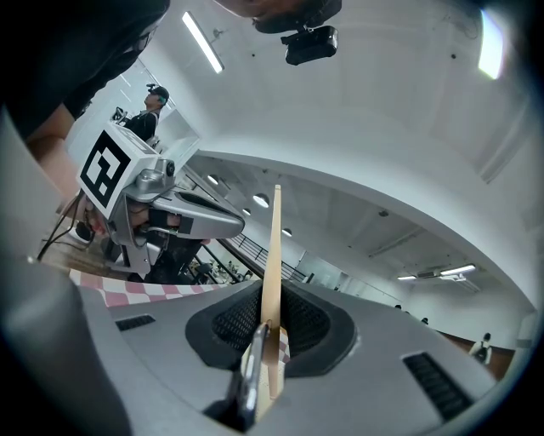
Q1. How much more depth does pixel (238,176) have than pixel (157,186)?
A1. 19.3 feet.

Q2. Pixel (289,107) — depth?
A2. 7.6 feet.

Q3. closer one? pixel (256,116) / pixel (274,286)
A3. Pixel (274,286).

Q4. How far away does pixel (245,208) sit from the point where this was shot?
A4. 25.8 feet.

Q5. Depth to pixel (381,289), please.
A5. 13.3 feet.

Q6. Estimate how far pixel (274,286) lies from pixel (157,186) in the physical scene.
A6. 0.5 feet.

